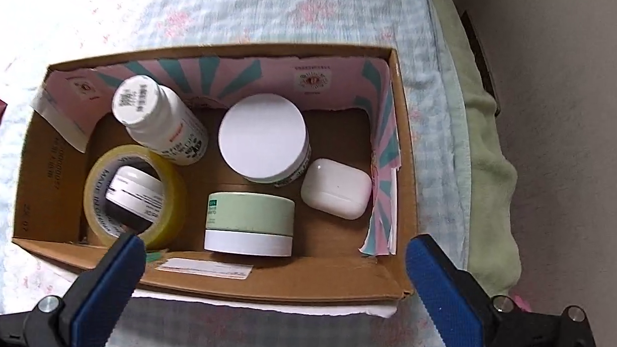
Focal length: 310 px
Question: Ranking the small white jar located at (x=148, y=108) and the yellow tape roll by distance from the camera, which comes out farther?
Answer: That would be the yellow tape roll.

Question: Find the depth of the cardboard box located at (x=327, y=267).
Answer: About 0.216 m from the camera.

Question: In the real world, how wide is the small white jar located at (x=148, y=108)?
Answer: My estimate is 0.046 m.

